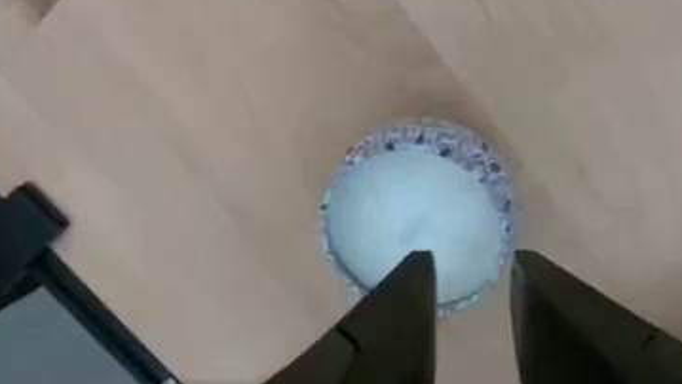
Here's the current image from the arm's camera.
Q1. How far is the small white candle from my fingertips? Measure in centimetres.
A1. ~7.8 cm

